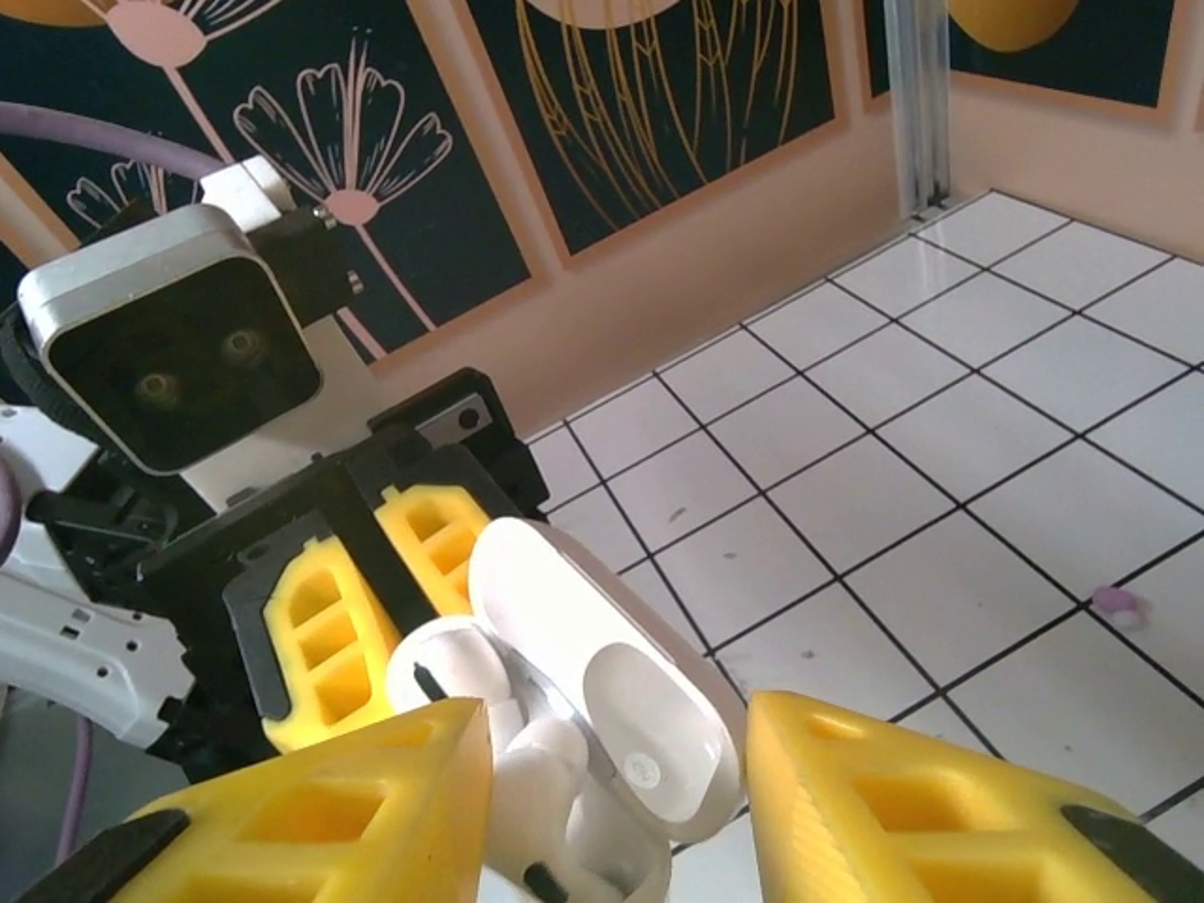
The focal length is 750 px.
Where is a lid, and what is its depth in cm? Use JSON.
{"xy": [663, 713], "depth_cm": 10.4}
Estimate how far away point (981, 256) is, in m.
0.69
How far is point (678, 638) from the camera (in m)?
0.11
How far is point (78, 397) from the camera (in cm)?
13.4
